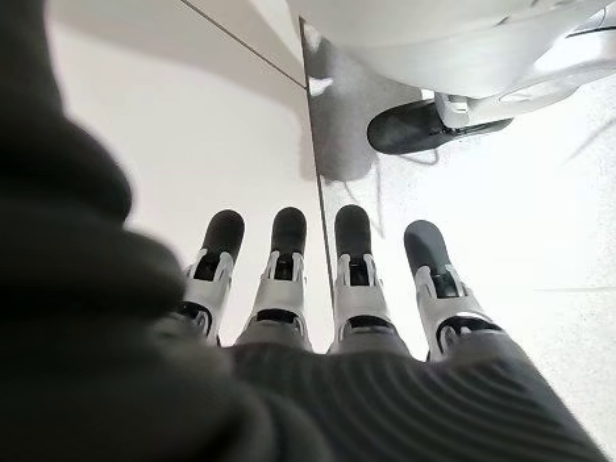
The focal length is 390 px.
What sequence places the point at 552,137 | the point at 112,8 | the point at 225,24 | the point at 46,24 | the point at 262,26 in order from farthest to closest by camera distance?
the point at 552,137 > the point at 262,26 > the point at 225,24 > the point at 112,8 > the point at 46,24

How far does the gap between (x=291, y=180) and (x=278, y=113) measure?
76 millimetres

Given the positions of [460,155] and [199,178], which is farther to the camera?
[460,155]

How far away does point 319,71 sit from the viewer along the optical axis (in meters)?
0.568

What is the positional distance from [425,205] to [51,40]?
477mm

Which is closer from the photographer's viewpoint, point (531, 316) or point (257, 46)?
point (257, 46)

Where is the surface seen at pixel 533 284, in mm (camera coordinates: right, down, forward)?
(288, 69, 520)

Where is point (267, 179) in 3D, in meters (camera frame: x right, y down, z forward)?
(-0.040, -0.051, 0.384)

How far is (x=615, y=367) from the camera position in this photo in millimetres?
496

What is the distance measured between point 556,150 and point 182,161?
46.4 centimetres

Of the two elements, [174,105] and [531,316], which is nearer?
[174,105]

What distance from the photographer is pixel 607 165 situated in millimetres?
485

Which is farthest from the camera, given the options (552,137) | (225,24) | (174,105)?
(552,137)

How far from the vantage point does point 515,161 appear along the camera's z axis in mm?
514

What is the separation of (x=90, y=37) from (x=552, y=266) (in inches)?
21.41

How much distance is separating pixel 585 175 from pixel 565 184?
0.90 inches

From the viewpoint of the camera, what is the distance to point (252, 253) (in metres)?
0.337

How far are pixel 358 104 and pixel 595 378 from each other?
0.462 meters

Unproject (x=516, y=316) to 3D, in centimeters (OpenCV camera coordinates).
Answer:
(27.1, 11.1, 52.8)

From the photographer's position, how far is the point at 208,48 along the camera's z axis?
291 mm

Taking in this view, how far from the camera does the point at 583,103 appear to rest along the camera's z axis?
0.487 meters

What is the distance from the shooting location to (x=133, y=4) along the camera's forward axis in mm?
214

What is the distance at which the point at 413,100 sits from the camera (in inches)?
21.28
